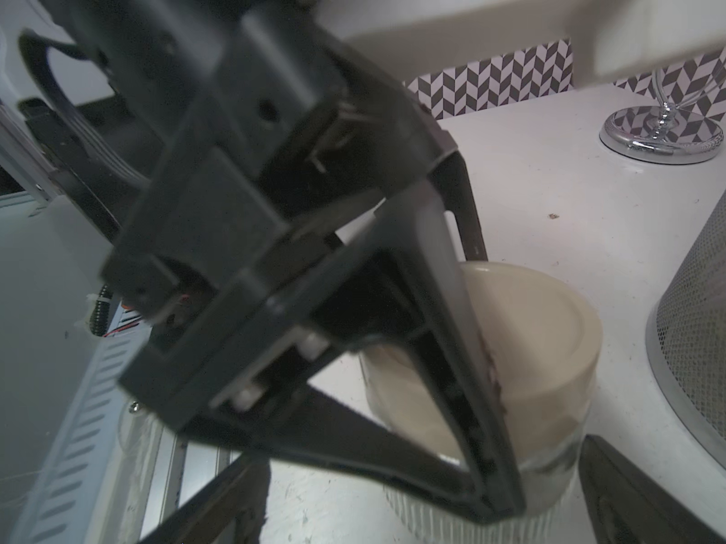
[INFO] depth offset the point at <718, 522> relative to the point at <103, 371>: -6 inches
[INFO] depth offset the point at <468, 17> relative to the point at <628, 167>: -12 inches
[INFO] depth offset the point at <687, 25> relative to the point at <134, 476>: -6 inches
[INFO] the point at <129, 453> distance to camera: 9 inches
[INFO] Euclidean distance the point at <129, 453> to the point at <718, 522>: 14 inches
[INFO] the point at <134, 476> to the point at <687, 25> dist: 13 inches
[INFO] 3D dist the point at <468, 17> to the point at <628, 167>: 18 inches
